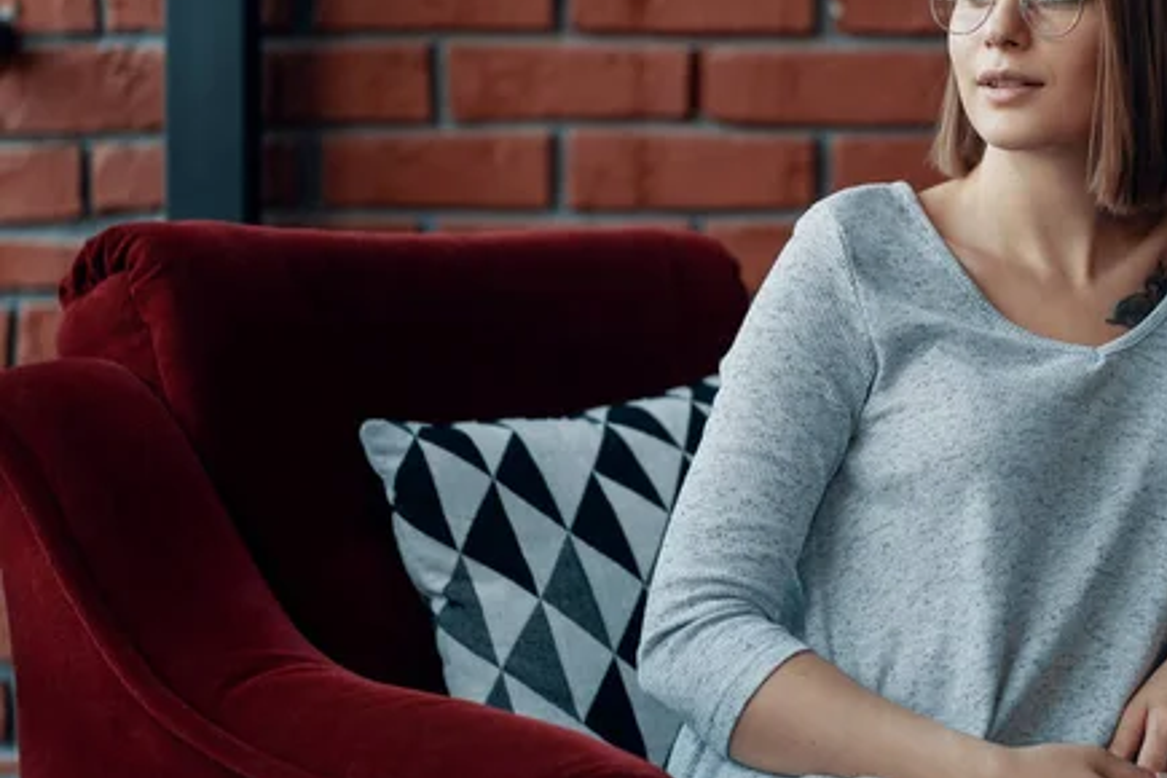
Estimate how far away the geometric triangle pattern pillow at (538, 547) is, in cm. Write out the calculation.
Edges: (658, 394), (658, 766)
True size ~ 29.2 cm
Size in pixels = 766 - 394 = 372 px
Focal length ~ 3810 px
Depth = focal length * true size / size in pixels = 3810 * 29.2 / 372 = 299.1 cm
